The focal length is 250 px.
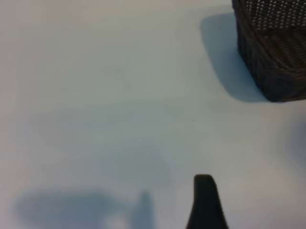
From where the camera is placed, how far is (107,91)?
0.40 meters

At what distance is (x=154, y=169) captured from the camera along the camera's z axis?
1.101 ft

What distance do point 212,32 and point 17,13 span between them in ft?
1.29

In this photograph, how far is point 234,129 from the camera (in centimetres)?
37.0

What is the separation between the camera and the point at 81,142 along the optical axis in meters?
0.36

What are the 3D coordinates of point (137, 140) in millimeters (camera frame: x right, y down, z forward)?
(-26, 47, 358)

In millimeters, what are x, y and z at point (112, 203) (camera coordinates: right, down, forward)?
(-55, 119, 309)

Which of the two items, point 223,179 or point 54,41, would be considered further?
point 54,41

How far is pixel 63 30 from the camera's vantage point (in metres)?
0.48

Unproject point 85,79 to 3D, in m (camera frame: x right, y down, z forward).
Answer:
(-0.118, -0.047, 0.416)

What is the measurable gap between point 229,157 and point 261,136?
0.06 meters

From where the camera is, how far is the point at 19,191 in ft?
1.04

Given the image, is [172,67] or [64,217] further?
[172,67]

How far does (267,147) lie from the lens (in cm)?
35.4

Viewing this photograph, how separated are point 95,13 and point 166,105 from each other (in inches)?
10.47

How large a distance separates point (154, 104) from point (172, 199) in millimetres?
146

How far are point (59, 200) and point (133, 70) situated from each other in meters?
0.23

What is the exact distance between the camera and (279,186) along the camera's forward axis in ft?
1.05

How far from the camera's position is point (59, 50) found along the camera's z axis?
45.0 centimetres

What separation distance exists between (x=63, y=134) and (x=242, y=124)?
0.873 feet
